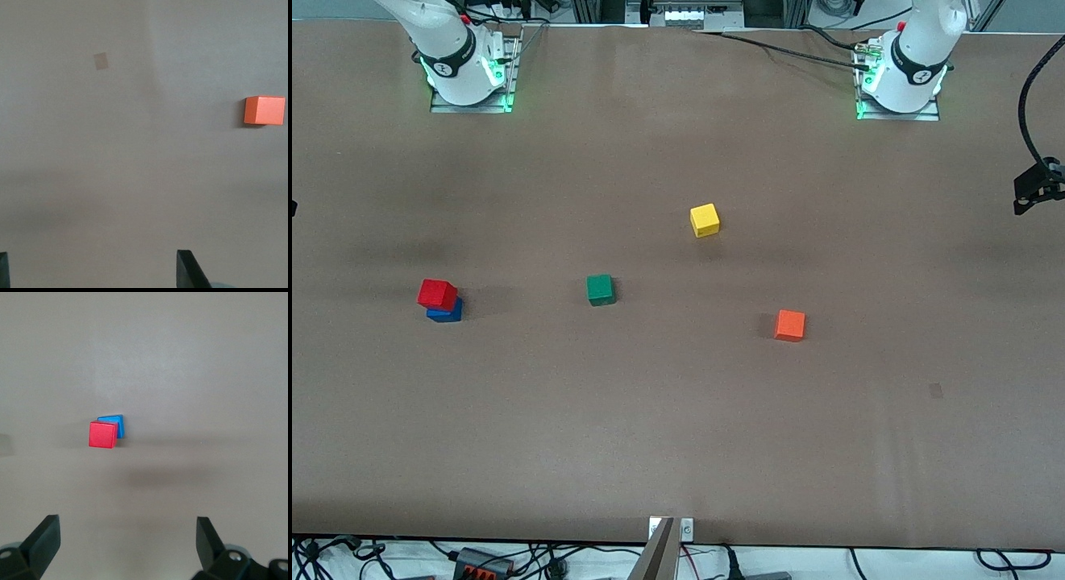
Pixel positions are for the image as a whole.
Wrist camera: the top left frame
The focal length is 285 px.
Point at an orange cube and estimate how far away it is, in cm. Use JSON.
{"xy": [264, 111], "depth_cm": 49.4}
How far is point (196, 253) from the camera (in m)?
0.582
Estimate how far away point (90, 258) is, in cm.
58.9
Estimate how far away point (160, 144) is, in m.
0.556
